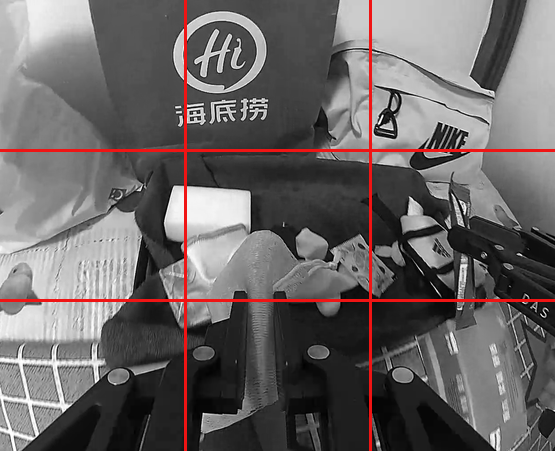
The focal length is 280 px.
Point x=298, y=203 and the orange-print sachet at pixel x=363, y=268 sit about 107 millimetres from each other.
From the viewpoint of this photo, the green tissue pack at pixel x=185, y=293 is 200 millimetres away.
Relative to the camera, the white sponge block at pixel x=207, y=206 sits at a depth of 252 millimetres.
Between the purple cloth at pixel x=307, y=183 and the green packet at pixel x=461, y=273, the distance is 204 millimetres.
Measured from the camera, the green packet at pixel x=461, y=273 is 175 millimetres away.
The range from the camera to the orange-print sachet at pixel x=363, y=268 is 250 millimetres.
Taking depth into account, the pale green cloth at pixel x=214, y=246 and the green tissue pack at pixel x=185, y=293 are 46 millimetres apart.
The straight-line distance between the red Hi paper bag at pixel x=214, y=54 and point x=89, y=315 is 270 millimetres.
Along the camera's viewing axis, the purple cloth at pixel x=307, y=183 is 326 millimetres out.
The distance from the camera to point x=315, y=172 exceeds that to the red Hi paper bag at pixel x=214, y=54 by 112 millimetres.
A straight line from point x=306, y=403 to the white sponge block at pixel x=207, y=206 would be 213 millimetres long.
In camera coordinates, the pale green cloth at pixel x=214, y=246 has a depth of 194 millimetres.
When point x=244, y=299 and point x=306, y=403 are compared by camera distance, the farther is point x=244, y=299.
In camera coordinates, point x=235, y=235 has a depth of 213 millimetres.
